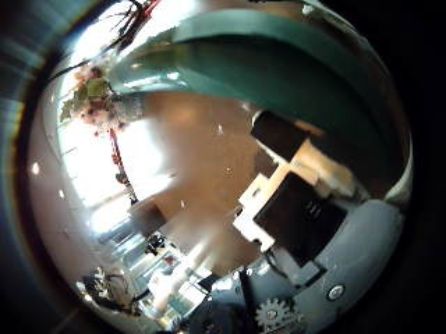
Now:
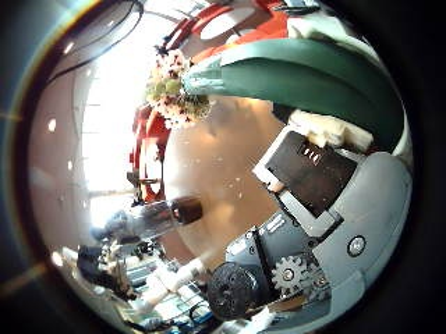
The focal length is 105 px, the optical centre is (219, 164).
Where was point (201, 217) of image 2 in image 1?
[165, 222]
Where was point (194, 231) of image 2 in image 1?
[169, 234]
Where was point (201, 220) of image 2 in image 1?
[167, 225]
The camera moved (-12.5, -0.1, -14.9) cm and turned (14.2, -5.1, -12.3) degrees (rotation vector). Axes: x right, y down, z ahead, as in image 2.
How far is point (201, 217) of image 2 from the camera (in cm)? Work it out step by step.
Same point in image 1: (165, 222)
Lens distortion: too large to triangulate
Depth by eye ≈ 41.6 cm
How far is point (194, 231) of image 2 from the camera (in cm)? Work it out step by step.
Same point in image 1: (169, 234)
Lens distortion: too large to triangulate
Depth by eye ≈ 46.0 cm
